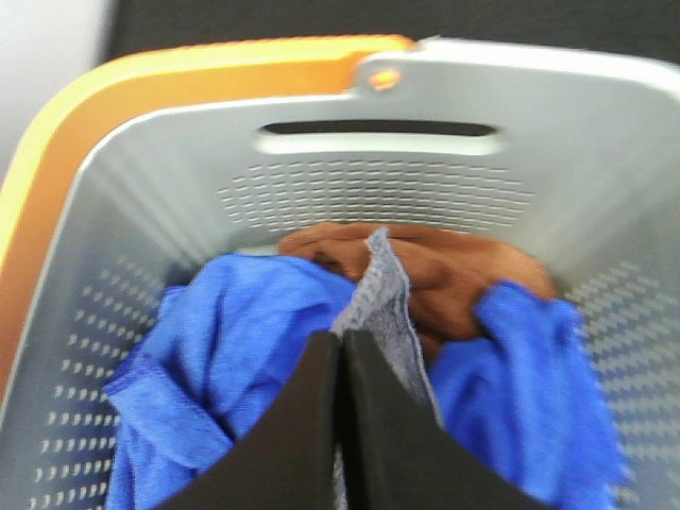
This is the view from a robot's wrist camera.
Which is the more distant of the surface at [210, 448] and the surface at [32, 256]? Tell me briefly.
The surface at [210, 448], it's more distant.
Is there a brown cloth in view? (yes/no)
Yes.
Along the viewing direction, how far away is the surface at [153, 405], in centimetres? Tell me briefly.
Approximately 23.5cm.
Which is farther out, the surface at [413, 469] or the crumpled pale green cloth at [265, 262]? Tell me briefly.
I can't see the crumpled pale green cloth here.
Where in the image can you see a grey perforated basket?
[159, 203]
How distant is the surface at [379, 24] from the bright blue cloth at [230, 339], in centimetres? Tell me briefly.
28.9cm
